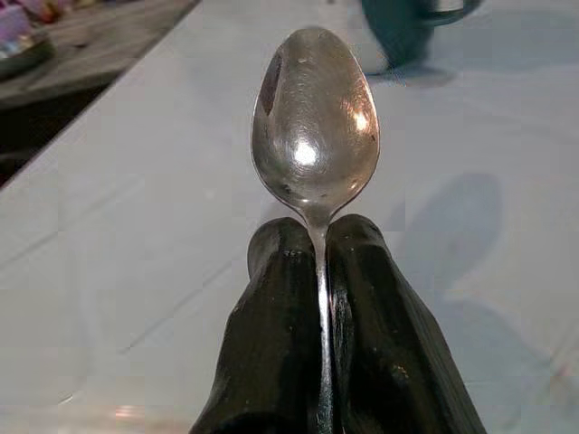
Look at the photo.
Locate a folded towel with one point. folded towel not visible
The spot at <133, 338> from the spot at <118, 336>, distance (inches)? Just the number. 0.3
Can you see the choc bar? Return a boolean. false
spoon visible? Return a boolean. true
